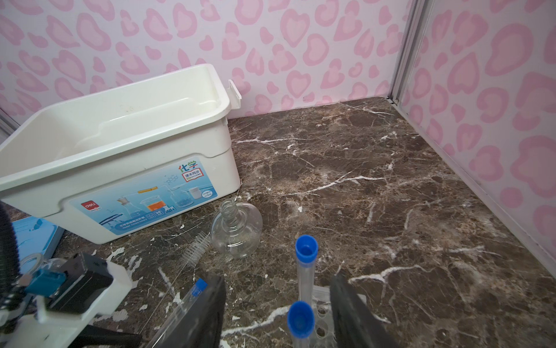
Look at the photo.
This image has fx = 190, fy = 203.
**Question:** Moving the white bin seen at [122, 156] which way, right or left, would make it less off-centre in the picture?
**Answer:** right

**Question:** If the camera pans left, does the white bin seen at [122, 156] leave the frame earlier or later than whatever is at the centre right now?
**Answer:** later

